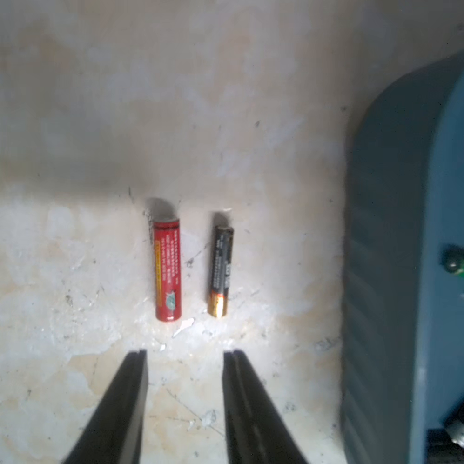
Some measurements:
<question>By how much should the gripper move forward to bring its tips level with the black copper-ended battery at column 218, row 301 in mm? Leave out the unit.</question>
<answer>54</answer>
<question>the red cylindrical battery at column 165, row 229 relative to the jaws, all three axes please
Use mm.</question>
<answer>left 13; up 6; forward 61</answer>
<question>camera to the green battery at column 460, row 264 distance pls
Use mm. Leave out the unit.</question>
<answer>159</answer>
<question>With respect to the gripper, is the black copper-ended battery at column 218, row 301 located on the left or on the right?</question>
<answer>right</answer>
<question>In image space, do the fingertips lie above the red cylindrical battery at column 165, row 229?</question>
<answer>no</answer>
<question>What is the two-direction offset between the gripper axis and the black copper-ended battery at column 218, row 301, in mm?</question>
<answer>right 13; down 30</answer>
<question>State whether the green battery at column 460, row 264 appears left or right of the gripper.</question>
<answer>right</answer>
